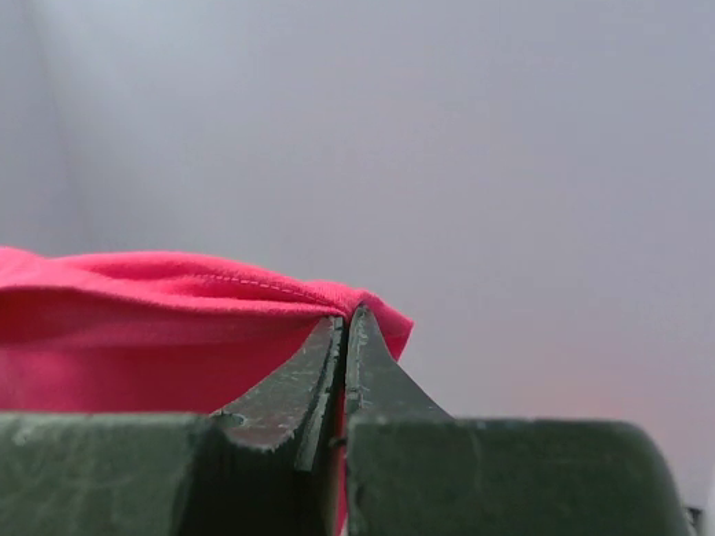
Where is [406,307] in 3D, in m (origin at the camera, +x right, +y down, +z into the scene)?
(0.081, 0.065, 0.901)

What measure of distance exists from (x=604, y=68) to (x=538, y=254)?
26.5cm

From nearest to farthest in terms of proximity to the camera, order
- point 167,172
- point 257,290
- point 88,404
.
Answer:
1. point 257,290
2. point 88,404
3. point 167,172

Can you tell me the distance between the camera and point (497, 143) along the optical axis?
0.722 meters

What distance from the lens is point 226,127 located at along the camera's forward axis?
0.869m

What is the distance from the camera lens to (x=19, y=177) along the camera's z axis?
3.198ft

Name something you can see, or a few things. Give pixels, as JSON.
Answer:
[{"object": "hem", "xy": [124, 296]}]

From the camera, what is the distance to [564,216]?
2.405 ft

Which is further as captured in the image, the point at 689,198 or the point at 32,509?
the point at 689,198

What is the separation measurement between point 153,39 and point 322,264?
1.475ft

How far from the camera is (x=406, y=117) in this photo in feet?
2.468

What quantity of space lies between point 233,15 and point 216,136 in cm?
19.3

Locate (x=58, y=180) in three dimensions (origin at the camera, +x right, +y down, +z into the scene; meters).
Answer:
(-0.580, -0.170, 1.050)

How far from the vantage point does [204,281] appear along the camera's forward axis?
0.155 metres

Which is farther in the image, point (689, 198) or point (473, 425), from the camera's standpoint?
point (689, 198)

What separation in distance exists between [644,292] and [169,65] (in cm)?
79.3

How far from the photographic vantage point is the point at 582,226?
0.730 metres

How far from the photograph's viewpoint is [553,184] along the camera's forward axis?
0.719m
